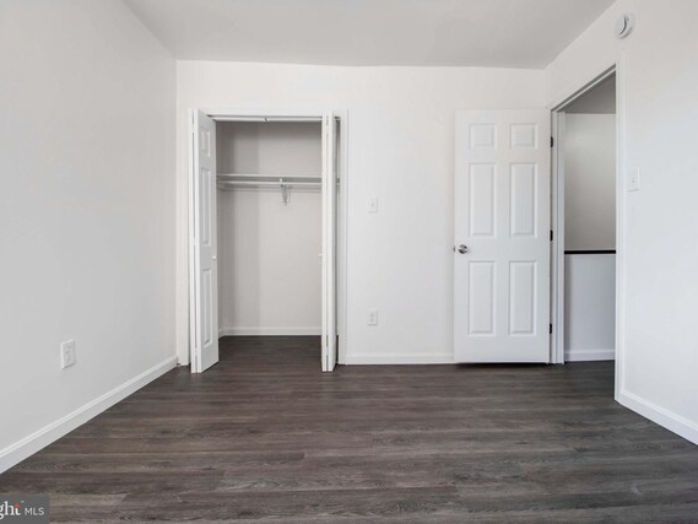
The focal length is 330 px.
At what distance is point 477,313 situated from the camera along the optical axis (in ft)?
8.89

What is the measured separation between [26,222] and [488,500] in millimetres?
2273

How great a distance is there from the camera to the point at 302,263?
3807 millimetres

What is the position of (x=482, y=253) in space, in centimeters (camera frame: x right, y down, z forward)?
(109, -7, 269)

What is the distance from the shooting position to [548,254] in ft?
8.86

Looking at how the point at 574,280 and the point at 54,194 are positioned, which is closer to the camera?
the point at 54,194

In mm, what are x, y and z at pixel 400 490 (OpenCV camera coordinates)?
(202, 888, 1294)

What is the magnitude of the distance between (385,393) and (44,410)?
5.94 feet

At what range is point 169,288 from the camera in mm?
2734

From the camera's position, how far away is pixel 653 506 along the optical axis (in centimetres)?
120

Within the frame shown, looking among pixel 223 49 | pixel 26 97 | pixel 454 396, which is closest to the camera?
pixel 26 97

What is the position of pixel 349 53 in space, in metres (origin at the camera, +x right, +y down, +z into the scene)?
(0.00, -1.64, 2.62)

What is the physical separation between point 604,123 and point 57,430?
4.75m

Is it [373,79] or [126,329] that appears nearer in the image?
[126,329]

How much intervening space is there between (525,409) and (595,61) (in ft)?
7.65

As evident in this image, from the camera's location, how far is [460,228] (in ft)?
8.83

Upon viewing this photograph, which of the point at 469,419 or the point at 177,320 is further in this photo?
the point at 177,320

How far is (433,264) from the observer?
2823mm

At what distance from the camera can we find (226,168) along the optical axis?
12.2 ft

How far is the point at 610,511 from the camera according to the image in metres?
1.18

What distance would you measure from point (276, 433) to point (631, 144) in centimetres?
257

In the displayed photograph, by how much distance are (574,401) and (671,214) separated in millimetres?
1212

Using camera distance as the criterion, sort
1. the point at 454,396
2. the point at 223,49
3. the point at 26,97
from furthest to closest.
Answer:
1. the point at 223,49
2. the point at 454,396
3. the point at 26,97
